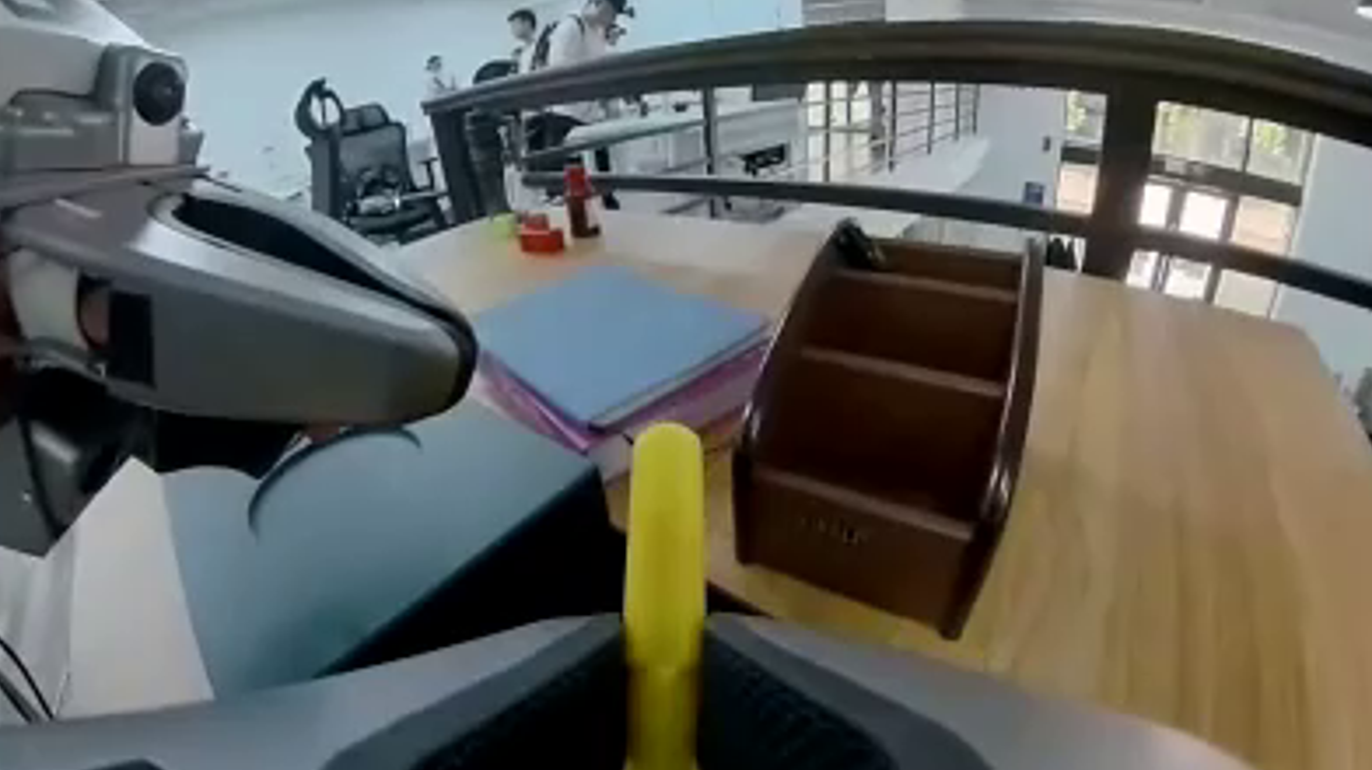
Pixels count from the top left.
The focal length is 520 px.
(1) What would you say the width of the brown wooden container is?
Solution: 10.2 cm
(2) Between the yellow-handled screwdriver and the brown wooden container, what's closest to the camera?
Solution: the yellow-handled screwdriver
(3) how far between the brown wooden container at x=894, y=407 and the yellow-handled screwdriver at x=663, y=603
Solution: 14.2 cm
